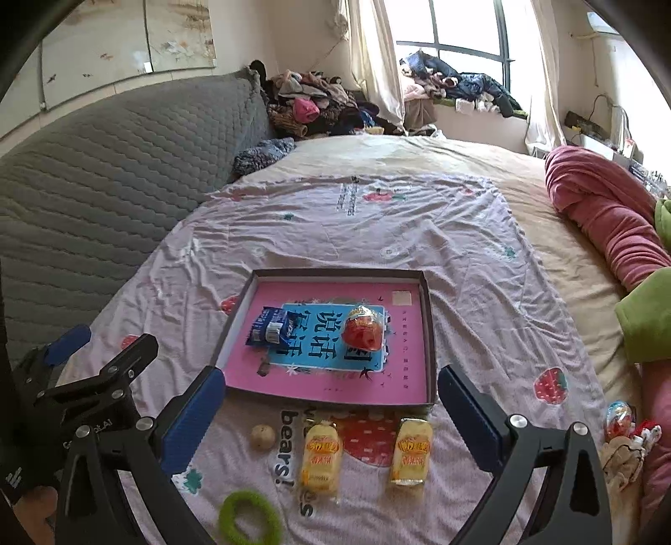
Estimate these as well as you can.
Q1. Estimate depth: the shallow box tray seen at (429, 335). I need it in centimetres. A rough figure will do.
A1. About 34 cm

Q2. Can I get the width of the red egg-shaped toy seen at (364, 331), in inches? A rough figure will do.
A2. About 2 in

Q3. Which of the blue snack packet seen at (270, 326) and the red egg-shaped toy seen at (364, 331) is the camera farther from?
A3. The blue snack packet

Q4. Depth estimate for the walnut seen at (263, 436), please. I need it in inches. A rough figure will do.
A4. About 11 in

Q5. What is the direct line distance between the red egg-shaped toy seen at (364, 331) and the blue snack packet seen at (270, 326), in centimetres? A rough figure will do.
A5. About 14 cm

